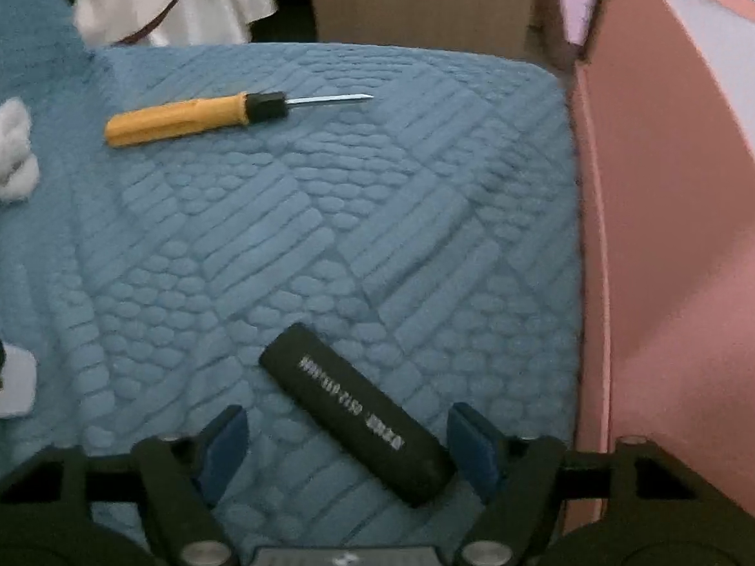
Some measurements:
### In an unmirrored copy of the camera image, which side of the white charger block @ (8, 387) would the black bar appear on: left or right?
right

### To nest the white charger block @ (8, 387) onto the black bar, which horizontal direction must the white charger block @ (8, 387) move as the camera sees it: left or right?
right

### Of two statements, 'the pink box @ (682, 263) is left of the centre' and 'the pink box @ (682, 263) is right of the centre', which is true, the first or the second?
the second

